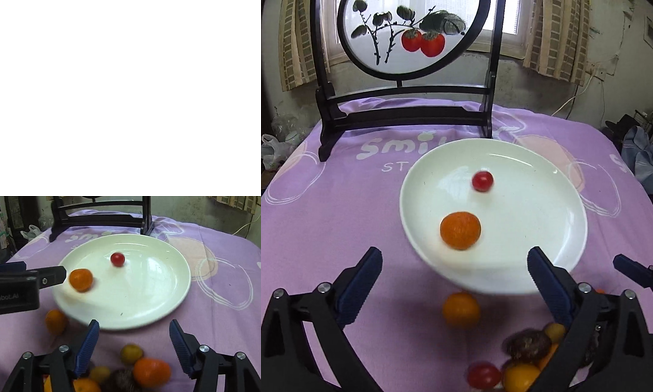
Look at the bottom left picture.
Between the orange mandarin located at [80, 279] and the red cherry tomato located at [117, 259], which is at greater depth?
The red cherry tomato
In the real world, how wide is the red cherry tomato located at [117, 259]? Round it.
0.03 m
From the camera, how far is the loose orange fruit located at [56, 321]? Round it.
0.17 m
